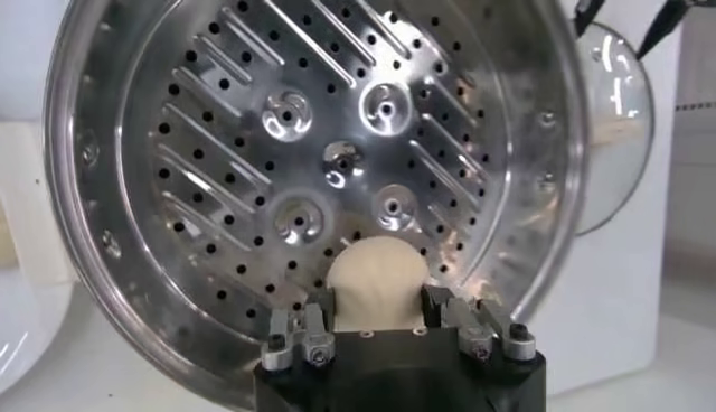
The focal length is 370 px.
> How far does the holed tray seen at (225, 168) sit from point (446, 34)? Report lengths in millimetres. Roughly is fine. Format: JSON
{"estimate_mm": 191}
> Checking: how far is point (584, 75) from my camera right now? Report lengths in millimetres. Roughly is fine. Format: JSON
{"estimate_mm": 236}
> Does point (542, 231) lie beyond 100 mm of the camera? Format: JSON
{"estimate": true}
